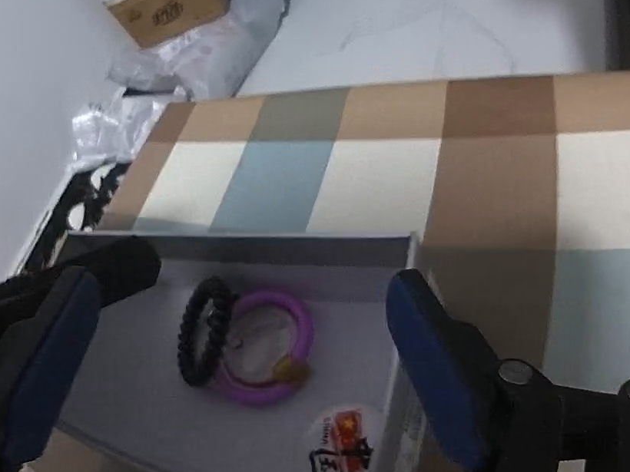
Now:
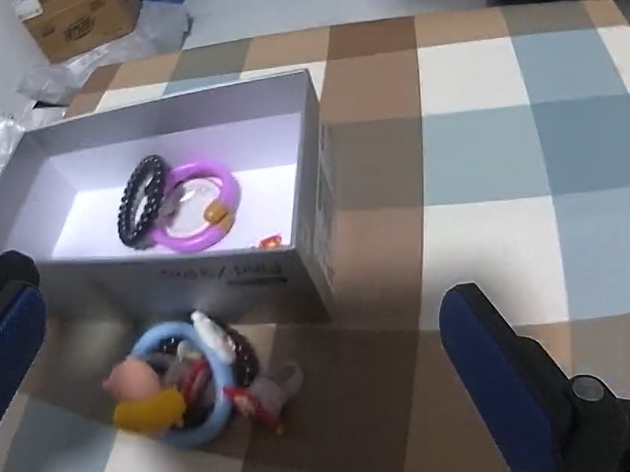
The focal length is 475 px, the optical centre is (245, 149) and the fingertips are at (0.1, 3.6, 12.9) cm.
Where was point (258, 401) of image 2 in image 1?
out of view
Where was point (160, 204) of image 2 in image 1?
[225, 340]
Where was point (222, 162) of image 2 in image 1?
[301, 294]
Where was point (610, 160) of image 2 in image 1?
out of view
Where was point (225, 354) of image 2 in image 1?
out of view
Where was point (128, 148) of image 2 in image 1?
[189, 267]
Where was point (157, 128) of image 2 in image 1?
[221, 256]
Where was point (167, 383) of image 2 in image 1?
out of view
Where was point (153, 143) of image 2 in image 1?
[217, 267]
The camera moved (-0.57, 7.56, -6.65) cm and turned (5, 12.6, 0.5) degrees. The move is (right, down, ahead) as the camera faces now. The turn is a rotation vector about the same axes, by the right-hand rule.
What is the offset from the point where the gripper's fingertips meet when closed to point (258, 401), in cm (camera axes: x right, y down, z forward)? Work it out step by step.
In image 1: out of view, so can't triangulate
Depth by eye ≈ 15.8 cm
Right of the camera ≈ 0.5 cm
Down from the camera ≈ 9.3 cm
From the fingertips = (right, down, depth) - fingertips = (0.5, 9.3, 15.8) - (0.1, 3.6, 12.9) = (0.4, 5.7, 2.9) cm
Between the fingers? no
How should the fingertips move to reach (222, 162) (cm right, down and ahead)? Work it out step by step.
In image 1: (301, 294)
Lens distortion: small
Corrected for the turn = (301, 294) rotated by (-5, -12.6, -0.5) degrees = (198, 340)
Disparity in y = 340 - 162 = 178 px
Pixels from centre = 340 - 149 = 191 px
Depth = (focal length × move down - pixels from centre × move ahead) / disparity = (475 × 7.56 - 191 × (-6.65)) / 178 = (3591 - (-1270.15)) / 178 = 4861.15 / 178 = 27.3 cm
Right of the camera = (x - centre x) × depth / focal length = (222 - 245) × 27.3 / 475 = -1.3 cm
Down from the camera = (y - centre y) × depth / focal length = (162 - 149) × 27.3 / 475 = 0.7 cm
From the fingertips = (right, down, depth) - fingertips = (-1.3, 0.7, 27.3) - (0.1, 3.6, 12.9) = (-1.4, -2.9, 14.4) cm
Between the fingers? no
